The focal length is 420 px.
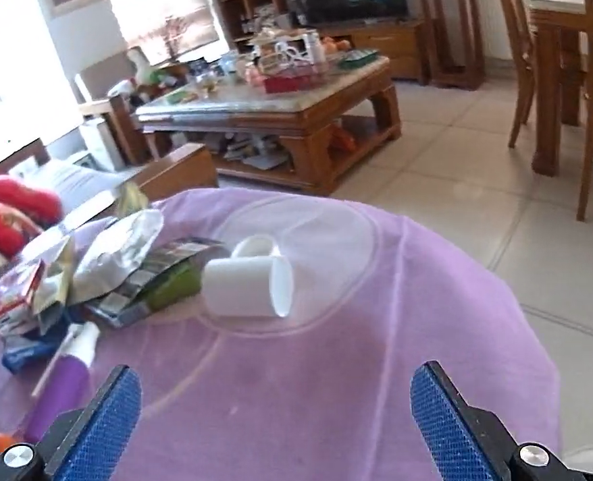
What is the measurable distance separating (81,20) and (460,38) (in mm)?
3126

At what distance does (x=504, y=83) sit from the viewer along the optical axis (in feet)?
8.856

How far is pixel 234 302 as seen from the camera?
275 millimetres

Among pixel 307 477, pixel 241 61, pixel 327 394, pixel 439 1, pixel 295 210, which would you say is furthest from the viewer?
pixel 439 1

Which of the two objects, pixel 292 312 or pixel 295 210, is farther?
pixel 295 210

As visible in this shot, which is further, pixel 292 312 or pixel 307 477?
pixel 292 312

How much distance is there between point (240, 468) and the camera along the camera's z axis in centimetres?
18.9

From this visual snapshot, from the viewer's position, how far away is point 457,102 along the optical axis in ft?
8.386

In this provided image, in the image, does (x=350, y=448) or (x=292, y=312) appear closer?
(x=350, y=448)

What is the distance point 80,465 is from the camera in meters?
0.069

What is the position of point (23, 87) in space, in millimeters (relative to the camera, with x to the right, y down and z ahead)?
(-2186, -1298, 2720)

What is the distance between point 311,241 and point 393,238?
0.065 metres

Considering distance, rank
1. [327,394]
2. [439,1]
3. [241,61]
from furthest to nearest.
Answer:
[439,1] > [241,61] > [327,394]

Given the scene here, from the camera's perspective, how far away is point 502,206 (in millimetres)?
1527

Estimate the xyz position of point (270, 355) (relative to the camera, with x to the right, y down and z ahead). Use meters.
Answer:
(-0.016, 0.070, 0.249)

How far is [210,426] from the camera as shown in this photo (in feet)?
0.707

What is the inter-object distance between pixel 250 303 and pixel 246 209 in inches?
5.46

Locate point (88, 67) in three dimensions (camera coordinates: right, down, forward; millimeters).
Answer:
(-1747, -1517, 3056)

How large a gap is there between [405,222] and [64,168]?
2365mm

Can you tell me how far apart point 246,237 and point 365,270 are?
0.382 feet

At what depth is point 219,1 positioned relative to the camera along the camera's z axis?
381.8 cm

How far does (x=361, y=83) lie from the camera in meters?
1.888

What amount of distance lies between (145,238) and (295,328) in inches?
5.82
